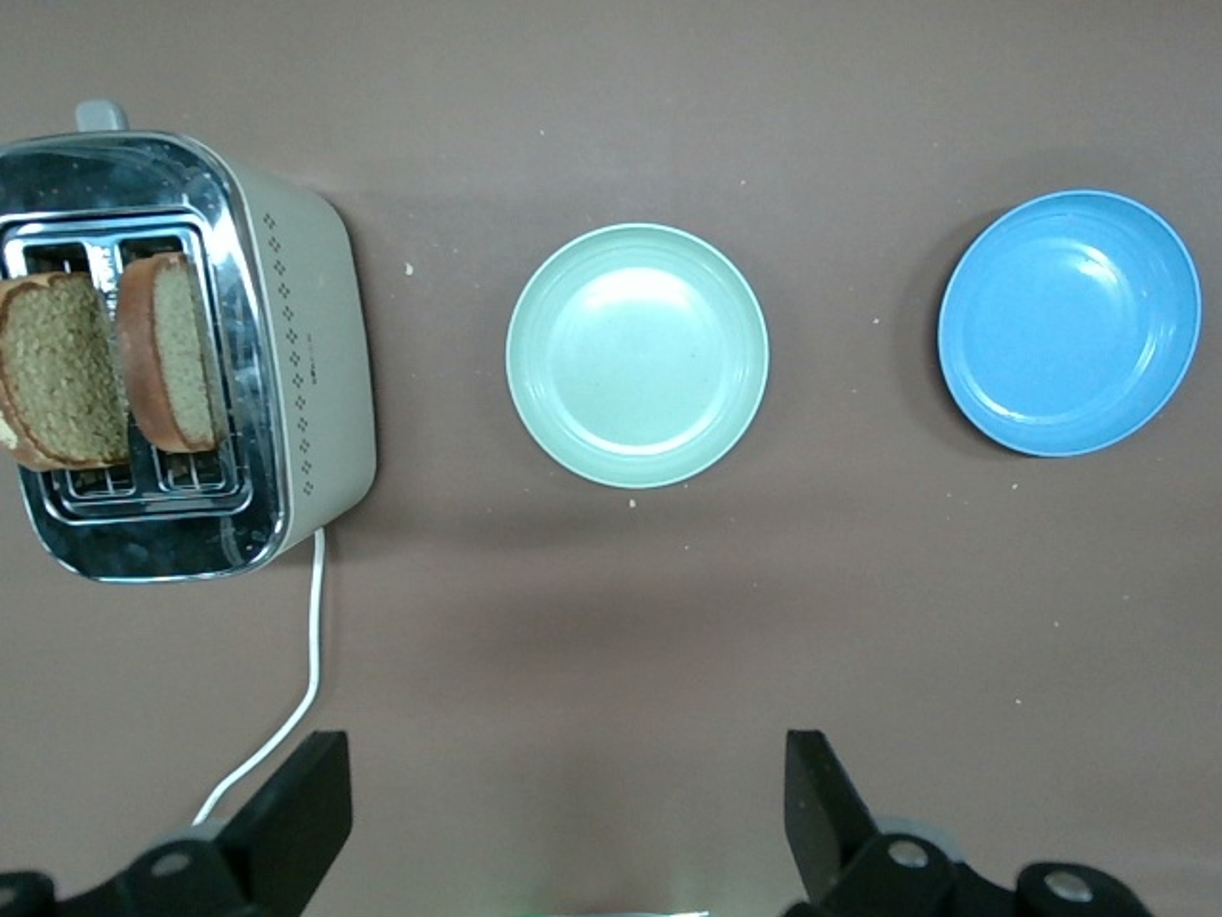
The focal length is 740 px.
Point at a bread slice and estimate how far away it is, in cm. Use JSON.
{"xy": [62, 400], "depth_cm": 39.5}
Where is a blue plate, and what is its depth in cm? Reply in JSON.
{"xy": [1072, 306], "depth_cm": 56.6}
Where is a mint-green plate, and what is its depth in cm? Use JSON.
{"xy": [638, 335], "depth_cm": 57.5}
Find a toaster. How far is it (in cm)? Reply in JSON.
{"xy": [104, 195], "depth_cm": 38.8}
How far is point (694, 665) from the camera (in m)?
0.63
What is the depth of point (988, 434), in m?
0.57
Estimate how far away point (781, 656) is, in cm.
62.9
